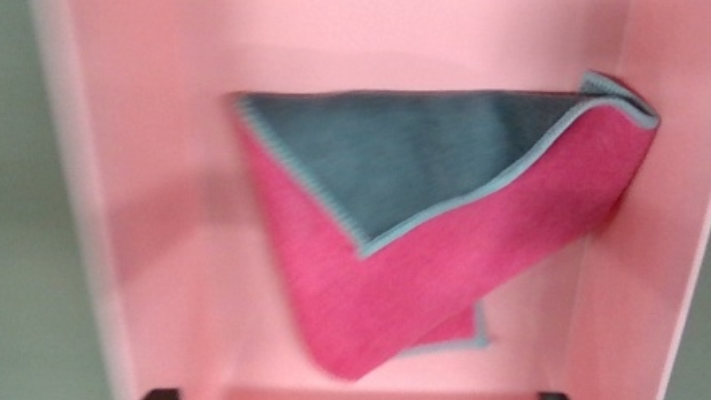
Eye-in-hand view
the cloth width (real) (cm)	18
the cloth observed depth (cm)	34
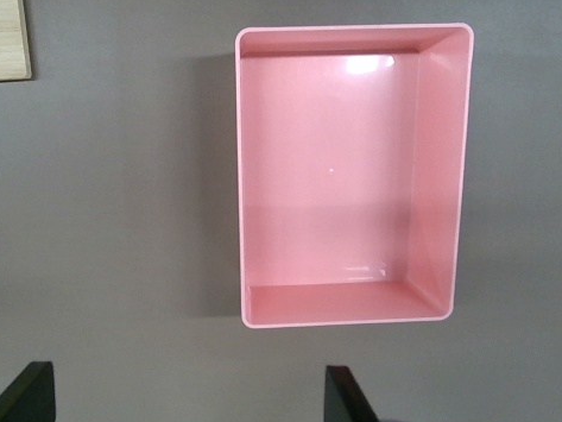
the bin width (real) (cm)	26
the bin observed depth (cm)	58
